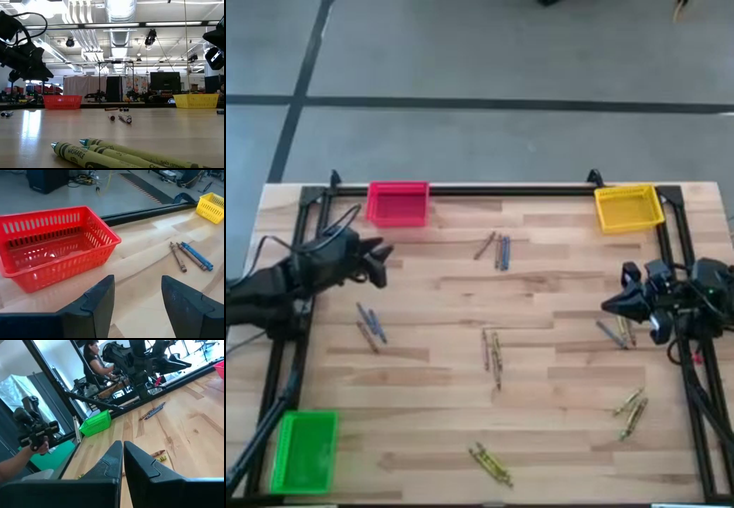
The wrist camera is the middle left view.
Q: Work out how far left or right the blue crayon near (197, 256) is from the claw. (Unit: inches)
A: Right 6.1 in
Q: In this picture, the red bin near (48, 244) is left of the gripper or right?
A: Left
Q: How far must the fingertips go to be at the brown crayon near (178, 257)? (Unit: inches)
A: 9.8 in
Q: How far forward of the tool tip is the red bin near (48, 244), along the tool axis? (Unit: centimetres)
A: 15.9 cm
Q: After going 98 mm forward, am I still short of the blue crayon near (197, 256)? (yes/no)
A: Yes
